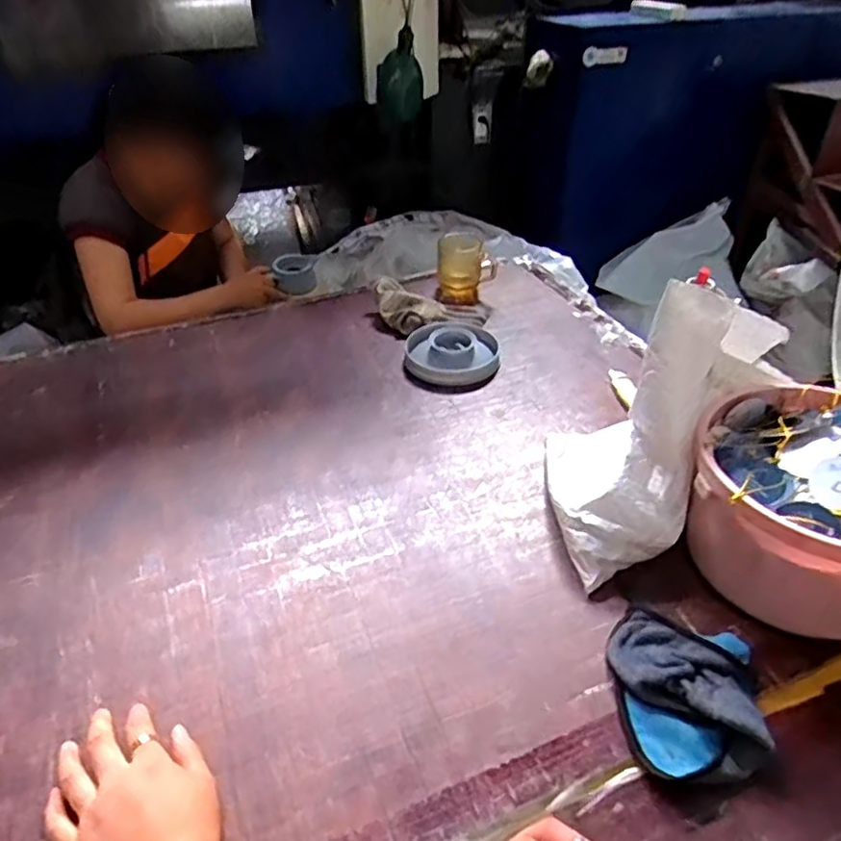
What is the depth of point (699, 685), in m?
0.50
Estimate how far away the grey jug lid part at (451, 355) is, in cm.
93.6
